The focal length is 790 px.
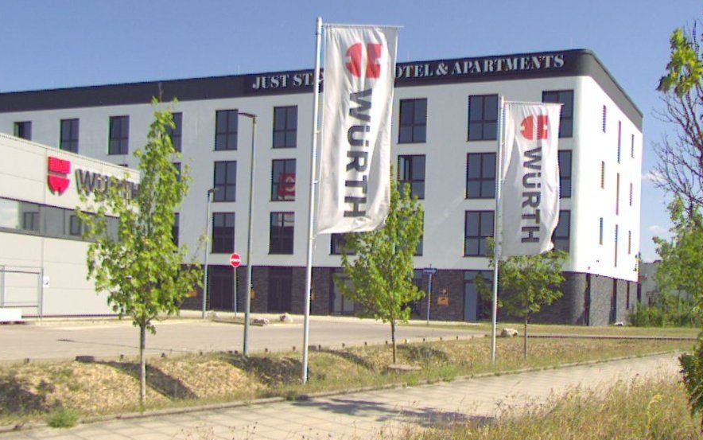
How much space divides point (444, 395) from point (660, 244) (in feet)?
116

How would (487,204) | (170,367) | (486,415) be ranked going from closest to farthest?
(486,415) < (170,367) < (487,204)

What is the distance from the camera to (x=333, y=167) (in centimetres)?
1555

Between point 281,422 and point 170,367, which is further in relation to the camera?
point 170,367

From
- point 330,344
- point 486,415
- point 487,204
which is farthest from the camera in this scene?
point 487,204

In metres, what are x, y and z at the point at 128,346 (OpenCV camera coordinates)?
(-5.98, 3.26, 20.86)

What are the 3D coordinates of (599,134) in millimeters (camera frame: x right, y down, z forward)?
(13882, -4587, 45150)

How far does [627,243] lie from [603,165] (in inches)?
344

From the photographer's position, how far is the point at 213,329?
95.2 feet

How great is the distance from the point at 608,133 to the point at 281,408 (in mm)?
42350

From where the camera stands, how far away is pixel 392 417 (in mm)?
8526

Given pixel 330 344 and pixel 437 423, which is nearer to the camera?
pixel 437 423

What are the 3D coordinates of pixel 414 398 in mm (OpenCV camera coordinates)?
(800, 2157, 9787)

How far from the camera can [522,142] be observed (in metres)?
20.9

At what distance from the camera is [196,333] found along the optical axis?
86.9 ft

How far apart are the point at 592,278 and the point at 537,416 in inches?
1509

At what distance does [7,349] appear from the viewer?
1868cm

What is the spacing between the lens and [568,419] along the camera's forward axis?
7848mm

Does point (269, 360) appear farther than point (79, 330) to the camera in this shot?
No

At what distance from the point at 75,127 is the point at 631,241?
1518 inches

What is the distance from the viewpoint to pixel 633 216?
54.0 m

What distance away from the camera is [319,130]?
15.6 metres

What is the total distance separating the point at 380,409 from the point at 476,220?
121 feet
